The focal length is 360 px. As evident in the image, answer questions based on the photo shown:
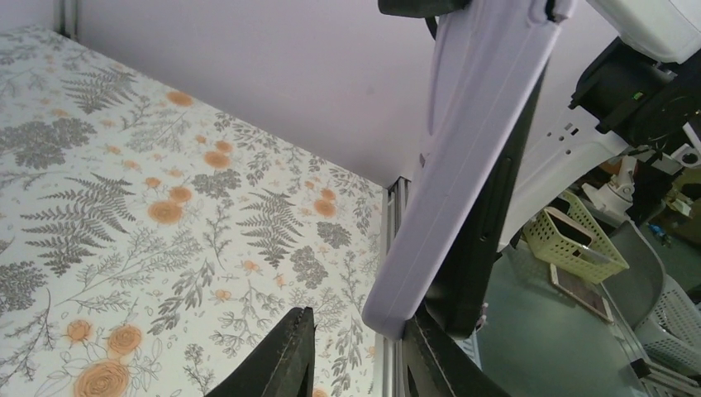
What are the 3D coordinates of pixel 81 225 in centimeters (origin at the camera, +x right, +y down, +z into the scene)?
(-30.8, 3.2, 40.3)

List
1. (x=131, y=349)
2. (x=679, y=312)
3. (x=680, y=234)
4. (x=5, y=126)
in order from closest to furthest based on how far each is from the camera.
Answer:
(x=131, y=349), (x=5, y=126), (x=679, y=312), (x=680, y=234)

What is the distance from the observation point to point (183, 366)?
347 mm

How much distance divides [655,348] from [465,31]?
110.3 centimetres

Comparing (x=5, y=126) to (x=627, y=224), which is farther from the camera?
(x=627, y=224)

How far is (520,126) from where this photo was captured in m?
0.078

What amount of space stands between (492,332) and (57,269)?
1.946ft

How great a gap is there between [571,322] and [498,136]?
2.622 ft

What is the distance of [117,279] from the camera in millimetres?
378

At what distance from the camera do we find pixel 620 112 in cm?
35.9

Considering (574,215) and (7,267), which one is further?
(574,215)

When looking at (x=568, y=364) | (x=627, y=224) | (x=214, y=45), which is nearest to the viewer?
(x=568, y=364)

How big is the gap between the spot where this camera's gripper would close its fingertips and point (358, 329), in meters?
0.402

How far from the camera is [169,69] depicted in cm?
71.4

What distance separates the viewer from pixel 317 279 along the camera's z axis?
0.503m

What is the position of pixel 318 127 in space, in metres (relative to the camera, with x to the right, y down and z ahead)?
(-0.071, -0.148, 0.760)

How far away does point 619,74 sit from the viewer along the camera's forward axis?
363mm

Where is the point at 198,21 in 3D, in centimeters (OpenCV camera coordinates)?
(-28.4, -32.7, 65.8)

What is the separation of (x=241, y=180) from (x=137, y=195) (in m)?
0.155

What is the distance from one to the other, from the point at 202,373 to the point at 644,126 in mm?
501

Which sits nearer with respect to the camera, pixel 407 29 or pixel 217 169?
pixel 217 169

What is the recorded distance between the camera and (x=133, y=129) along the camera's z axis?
552mm

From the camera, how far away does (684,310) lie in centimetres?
107.2

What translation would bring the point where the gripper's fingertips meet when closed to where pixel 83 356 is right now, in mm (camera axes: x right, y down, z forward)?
(-242, 108, 222)

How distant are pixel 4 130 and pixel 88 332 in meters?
0.306

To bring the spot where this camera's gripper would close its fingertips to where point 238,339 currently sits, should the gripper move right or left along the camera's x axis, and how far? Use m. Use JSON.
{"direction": "left", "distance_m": 0.127}

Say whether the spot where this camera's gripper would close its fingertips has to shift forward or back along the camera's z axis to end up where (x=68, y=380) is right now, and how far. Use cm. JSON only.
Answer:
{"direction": "forward", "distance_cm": 20.5}
